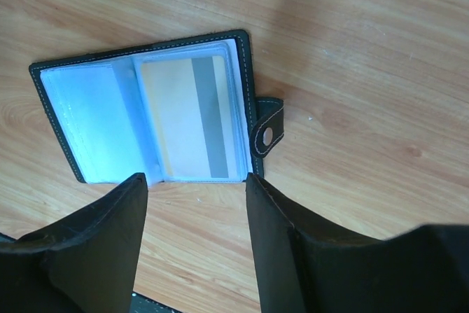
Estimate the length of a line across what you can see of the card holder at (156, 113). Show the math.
Physical span ~ 9.8 cm
Edges: (149, 45), (171, 181)
Span in the image = sqrt((171 - 149)**2 + (181 - 45)**2) = 138 px
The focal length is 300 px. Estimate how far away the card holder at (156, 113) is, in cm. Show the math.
Distance = focal length * physical span / span in the image = 300 * 9.8 / 138 = 21.3 cm
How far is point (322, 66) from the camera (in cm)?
16.8
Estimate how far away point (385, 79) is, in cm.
16.3
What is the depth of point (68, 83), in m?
0.207
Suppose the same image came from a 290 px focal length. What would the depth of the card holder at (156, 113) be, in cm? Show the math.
Distance = focal length * physical span / span in the image = 290 * 9.8 / 138 = 20.6 cm
